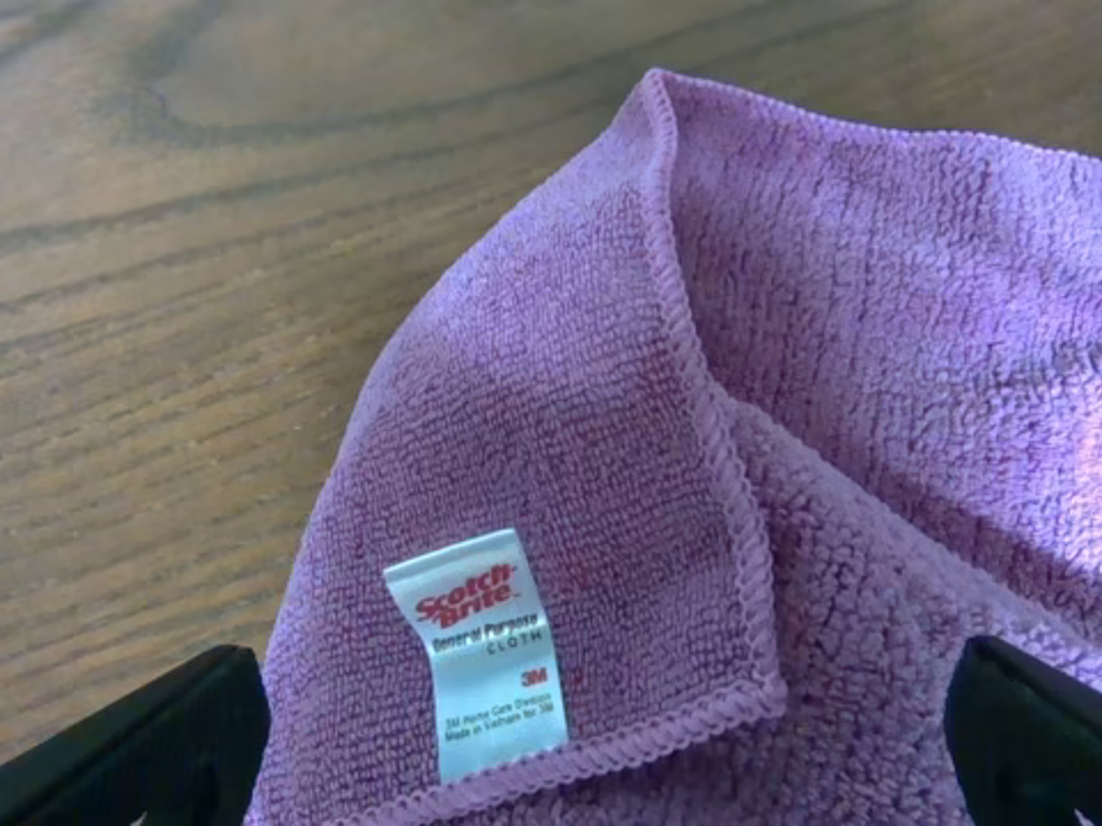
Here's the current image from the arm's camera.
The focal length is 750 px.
Input: In a 1x2 grid whose cells are indexed by decreasing x, which cell contains the purple cloth located at (804, 370), column 1 or column 0? Format: JSON
Output: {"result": "column 0"}
Input: If I add a logo on one half, which half keeps it off the part of the purple cloth located at (804, 370), right or left? Format: JSON
Output: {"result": "left"}
